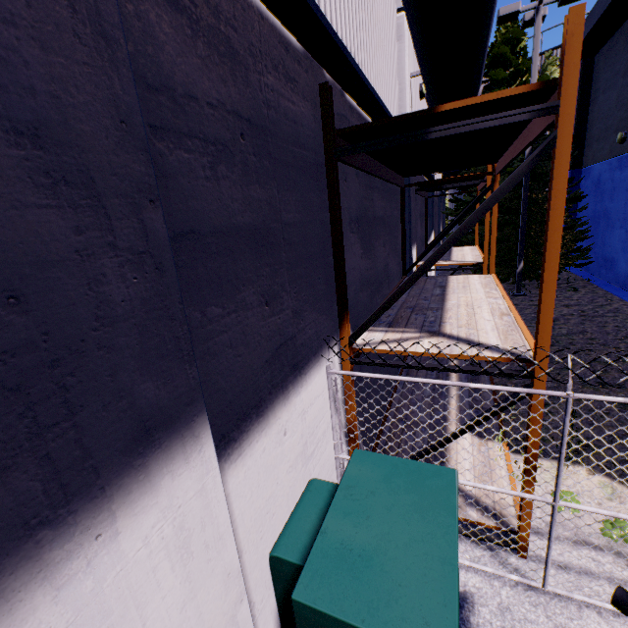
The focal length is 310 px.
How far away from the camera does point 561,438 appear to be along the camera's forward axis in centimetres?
252

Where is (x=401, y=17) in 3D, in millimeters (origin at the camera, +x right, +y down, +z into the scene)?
(1772, -5989, 6336)

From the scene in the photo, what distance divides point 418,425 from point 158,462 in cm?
491

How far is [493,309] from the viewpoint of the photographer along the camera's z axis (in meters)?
4.35

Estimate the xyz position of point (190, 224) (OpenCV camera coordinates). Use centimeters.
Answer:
(-61, -44, 154)

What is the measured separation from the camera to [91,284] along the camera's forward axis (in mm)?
927

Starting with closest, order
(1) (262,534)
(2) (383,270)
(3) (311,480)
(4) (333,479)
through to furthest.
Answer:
(1) (262,534) → (3) (311,480) → (4) (333,479) → (2) (383,270)

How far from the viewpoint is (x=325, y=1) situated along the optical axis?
3.02 m

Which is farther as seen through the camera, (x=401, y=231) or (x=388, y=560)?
(x=401, y=231)

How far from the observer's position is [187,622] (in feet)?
4.24

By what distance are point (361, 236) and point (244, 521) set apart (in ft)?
11.5

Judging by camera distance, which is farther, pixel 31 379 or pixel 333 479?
pixel 333 479

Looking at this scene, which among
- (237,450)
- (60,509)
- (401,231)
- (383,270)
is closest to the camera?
(60,509)

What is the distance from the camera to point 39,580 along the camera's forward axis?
82 cm

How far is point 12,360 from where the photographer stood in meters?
0.76

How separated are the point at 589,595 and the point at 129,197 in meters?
4.81

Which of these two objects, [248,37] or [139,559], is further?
[248,37]

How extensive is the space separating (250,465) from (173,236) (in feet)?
4.86

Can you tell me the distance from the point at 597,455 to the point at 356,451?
4.14 metres

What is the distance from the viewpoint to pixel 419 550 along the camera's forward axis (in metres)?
1.97

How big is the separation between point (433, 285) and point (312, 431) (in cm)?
440

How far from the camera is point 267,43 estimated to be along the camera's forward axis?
2127 mm

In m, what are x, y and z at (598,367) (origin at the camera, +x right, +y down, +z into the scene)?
(6.23, 1.17, 6.89)
